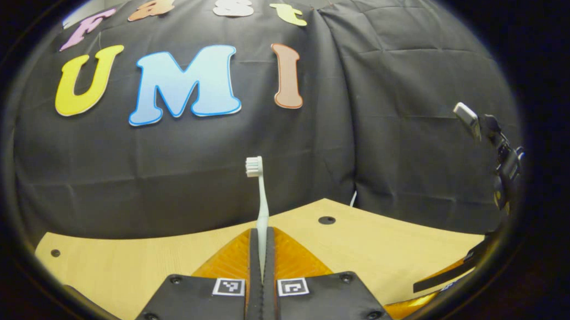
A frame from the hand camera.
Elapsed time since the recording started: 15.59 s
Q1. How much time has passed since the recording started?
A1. 15.59 seconds

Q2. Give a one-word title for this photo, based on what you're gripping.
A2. Toothbrush

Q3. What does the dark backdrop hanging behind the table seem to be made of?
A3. Black fabric

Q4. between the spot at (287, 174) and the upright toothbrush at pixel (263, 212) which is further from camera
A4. the spot at (287, 174)

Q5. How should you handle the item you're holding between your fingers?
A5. Keep a gentle but firm grip on the handle and avoid touching the bristles.

